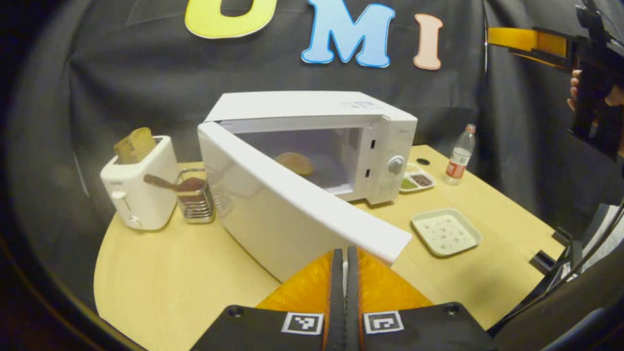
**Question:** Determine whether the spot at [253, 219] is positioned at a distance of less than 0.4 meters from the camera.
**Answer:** Yes.

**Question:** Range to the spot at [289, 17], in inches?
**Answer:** 22.1 inches.

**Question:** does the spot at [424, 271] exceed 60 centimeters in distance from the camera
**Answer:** No.

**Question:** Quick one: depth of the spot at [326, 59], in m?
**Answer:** 0.687 meters.

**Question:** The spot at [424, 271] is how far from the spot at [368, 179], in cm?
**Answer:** 28.8 centimeters.

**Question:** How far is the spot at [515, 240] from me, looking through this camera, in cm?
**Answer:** 39.0 centimeters.

